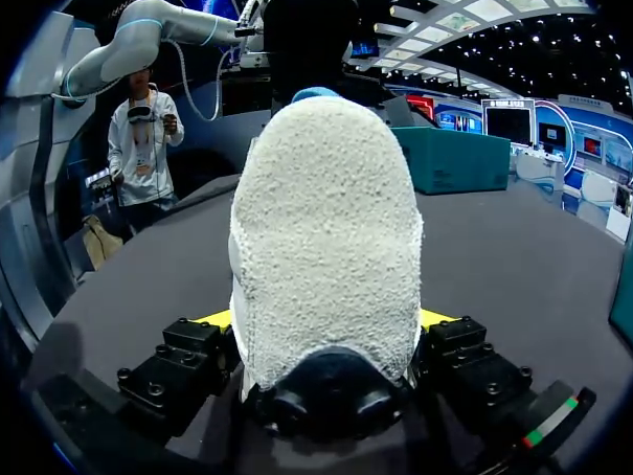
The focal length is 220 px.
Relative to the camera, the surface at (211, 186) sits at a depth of seven hundred twenty-four millimetres.
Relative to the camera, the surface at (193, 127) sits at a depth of two thousand one hundred twenty-three millimetres.
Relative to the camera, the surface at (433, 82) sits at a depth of four thousand four hundred forty-one millimetres.
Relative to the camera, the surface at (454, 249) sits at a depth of two hundred sixteen millimetres.
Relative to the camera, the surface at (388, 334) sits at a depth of sixty-four millimetres.
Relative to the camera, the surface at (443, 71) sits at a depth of four thousand one hundred forty-three millimetres.
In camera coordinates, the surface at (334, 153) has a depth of sixty-four millimetres.
